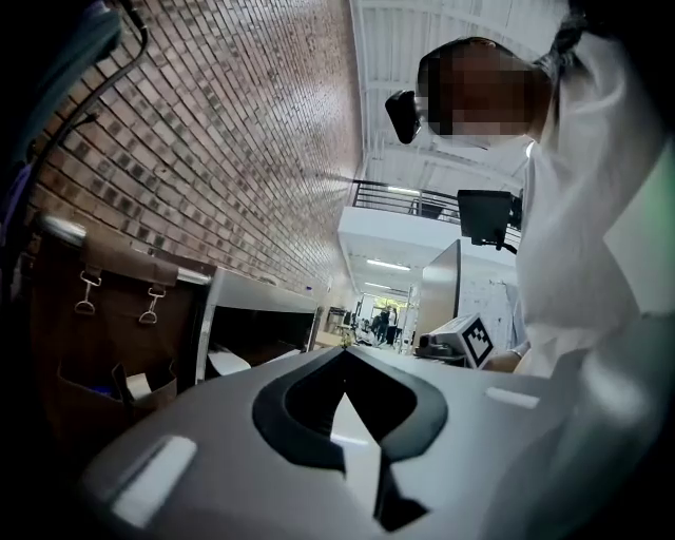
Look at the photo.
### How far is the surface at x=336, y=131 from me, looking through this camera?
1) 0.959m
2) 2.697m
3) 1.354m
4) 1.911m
4

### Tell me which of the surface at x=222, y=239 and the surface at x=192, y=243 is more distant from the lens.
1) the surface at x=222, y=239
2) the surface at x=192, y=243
1

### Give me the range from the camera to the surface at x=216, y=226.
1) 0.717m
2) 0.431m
1

